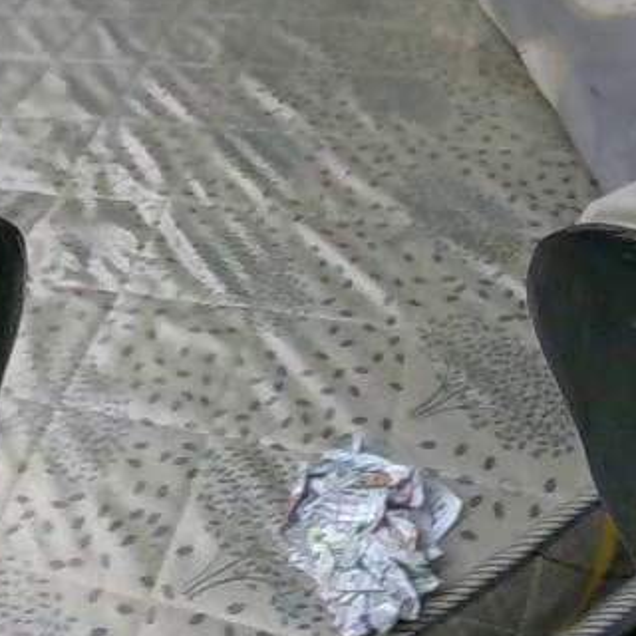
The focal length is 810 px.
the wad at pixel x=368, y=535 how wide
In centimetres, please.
7.2
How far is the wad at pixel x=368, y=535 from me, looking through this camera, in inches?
15.3
